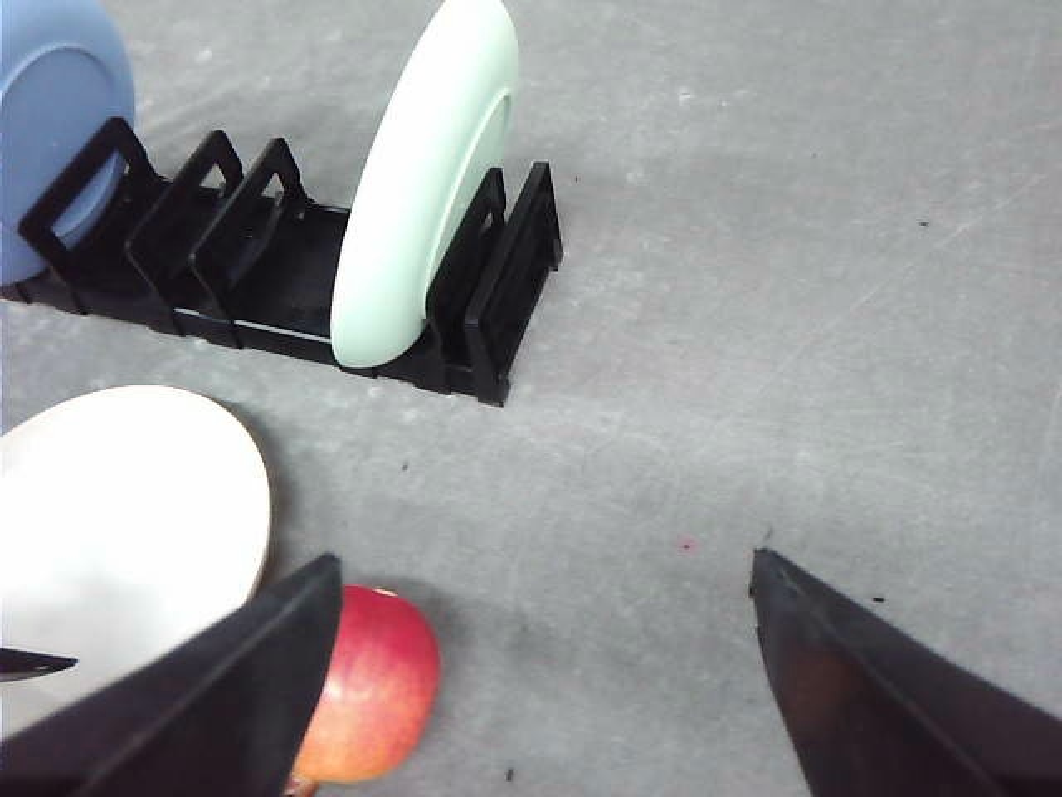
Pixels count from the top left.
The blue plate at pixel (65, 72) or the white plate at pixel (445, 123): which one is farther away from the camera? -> The blue plate
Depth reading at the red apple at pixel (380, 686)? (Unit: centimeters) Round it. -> Approximately 30 cm
